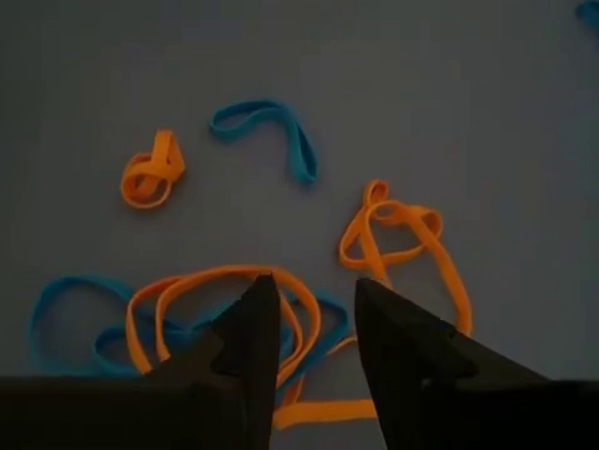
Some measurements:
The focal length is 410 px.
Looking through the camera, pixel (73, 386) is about 3.4 cm away.
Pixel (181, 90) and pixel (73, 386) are 18.7 cm apart.
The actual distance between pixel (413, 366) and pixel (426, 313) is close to 1.6 cm.
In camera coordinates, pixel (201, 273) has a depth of 16.1 cm.
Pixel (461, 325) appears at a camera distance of 18.8 cm.
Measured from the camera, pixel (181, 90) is 19.9 cm away.
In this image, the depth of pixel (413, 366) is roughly 7.1 cm.
